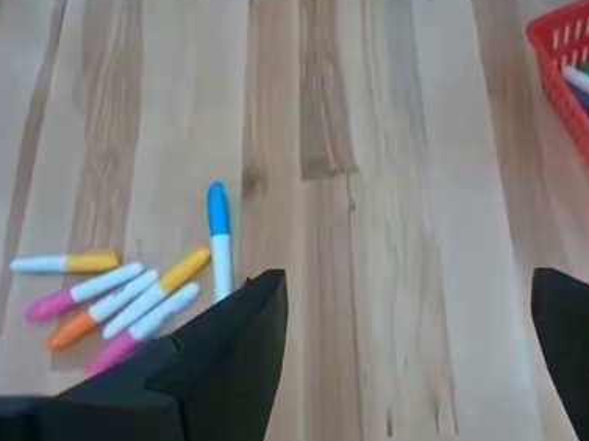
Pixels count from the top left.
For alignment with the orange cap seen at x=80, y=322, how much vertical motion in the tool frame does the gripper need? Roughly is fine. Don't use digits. down: fourteen centimetres
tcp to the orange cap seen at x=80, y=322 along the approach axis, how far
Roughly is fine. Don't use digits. eighteen centimetres
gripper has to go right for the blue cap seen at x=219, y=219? no
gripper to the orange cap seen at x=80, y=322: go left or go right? left
